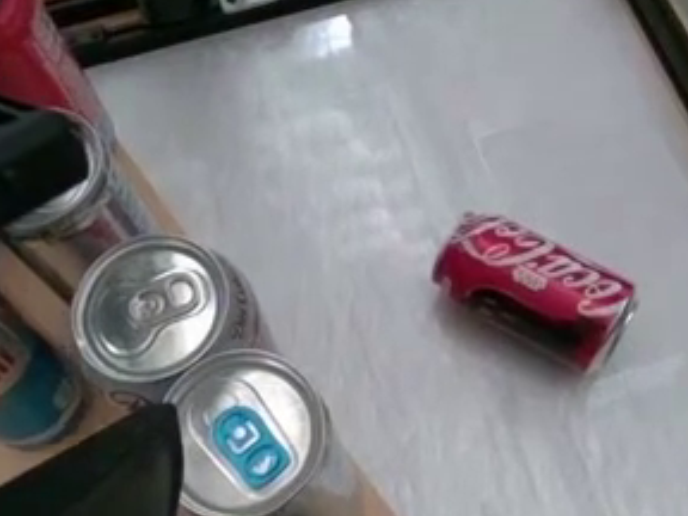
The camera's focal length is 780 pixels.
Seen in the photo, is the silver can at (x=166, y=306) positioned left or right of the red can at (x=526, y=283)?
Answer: left
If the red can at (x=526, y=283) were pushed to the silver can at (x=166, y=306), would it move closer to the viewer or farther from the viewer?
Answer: closer
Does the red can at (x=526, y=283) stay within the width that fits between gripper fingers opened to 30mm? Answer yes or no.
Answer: No.
